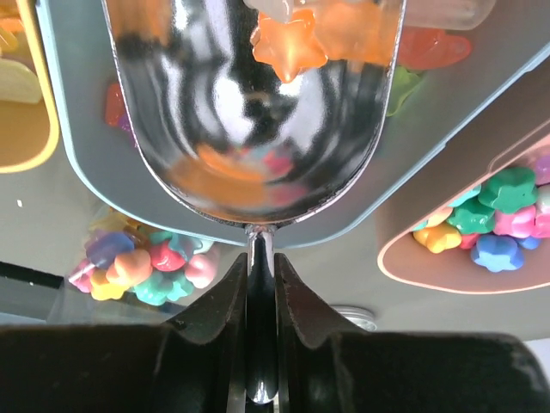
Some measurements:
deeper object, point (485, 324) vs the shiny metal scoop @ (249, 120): point (485, 324)
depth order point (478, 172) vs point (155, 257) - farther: point (155, 257)
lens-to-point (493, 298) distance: 314 millimeters
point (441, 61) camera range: 93 millimeters
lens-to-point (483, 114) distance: 105 millimeters
